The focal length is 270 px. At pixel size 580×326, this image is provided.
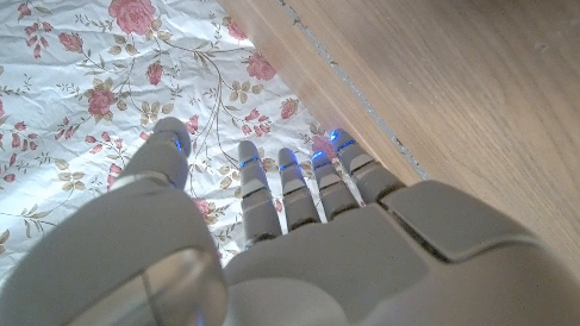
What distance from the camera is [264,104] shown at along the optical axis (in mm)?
543

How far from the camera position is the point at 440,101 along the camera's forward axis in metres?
0.19

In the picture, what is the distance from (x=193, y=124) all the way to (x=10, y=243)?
40.6cm

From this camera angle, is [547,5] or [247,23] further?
[247,23]

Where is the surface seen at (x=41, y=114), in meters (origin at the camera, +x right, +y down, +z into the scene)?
(-0.489, -0.087, 0.535)

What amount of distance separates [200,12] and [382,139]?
443 millimetres

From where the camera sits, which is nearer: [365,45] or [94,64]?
[365,45]

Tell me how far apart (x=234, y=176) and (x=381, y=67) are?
0.37 metres

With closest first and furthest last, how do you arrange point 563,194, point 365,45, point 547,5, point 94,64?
1. point 547,5
2. point 563,194
3. point 365,45
4. point 94,64

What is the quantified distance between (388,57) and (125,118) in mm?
511

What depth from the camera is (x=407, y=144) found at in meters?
0.28

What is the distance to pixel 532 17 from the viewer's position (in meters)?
0.11

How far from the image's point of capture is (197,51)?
1.793 feet

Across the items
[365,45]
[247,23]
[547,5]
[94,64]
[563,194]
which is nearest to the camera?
[547,5]

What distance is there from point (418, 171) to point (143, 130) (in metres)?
0.49

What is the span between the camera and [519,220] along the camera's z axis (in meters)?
0.22

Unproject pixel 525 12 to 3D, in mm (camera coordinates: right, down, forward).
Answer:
(99, -58, 109)

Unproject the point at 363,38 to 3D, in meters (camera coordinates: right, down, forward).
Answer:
(0.060, -0.093, 0.215)

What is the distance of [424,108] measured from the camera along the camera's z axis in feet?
0.70

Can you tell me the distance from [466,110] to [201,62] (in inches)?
19.52

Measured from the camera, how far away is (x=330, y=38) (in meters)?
0.26

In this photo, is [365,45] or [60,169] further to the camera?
[60,169]

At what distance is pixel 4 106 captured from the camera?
20.64 inches
